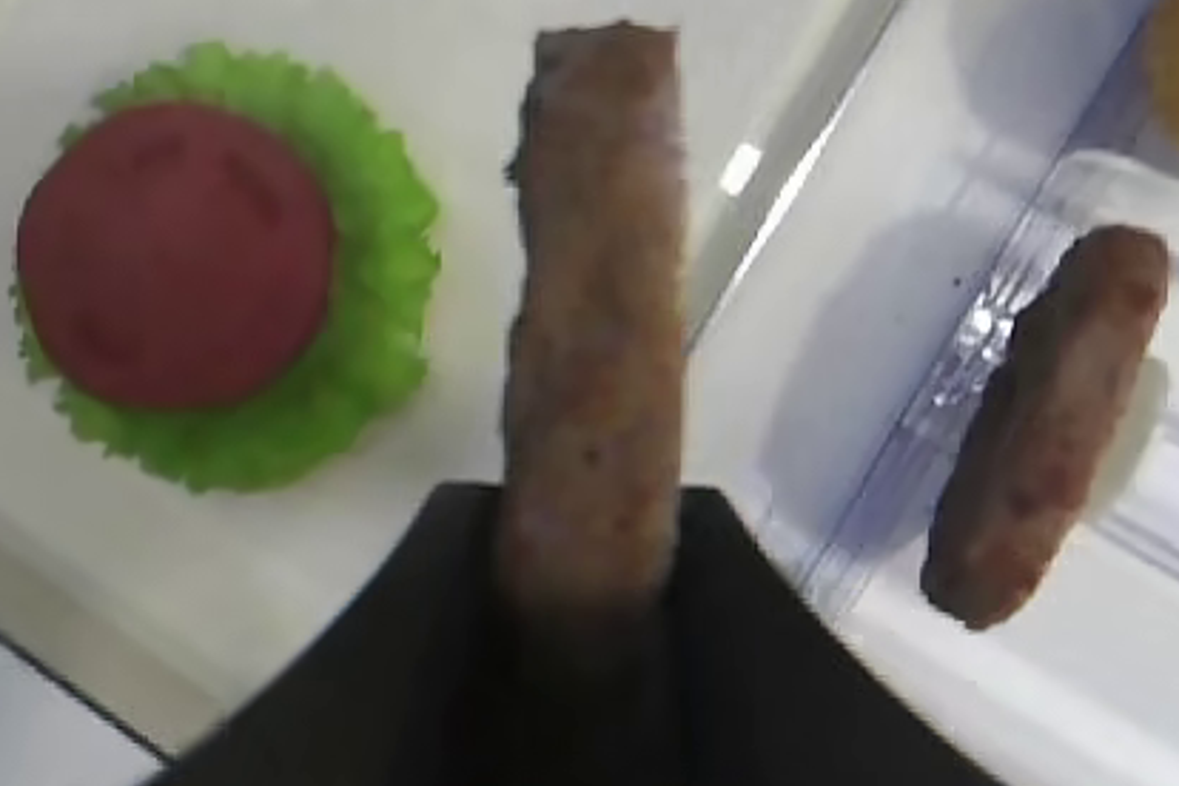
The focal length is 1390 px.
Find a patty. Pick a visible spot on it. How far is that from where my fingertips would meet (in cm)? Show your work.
Where the fingertips would meet: at (592, 558), depth ≈ 12.2 cm
Patty: at (175, 252), depth ≈ 35.6 cm
Ahead = object depth − fingertip depth = 35.6 − 12.2 = 23.4 cm
Right of the fingertips ≈ -10.7 cm
Down from the fingertips ≈ -3.1 cm
Straight-line distance = √(ahead² + right² + down²) = √(23.4² + (-10.7)² + (-3.1)²) = 25.9 cm
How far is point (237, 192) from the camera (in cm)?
35.5
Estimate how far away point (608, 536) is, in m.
0.103
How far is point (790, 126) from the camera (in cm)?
36.1
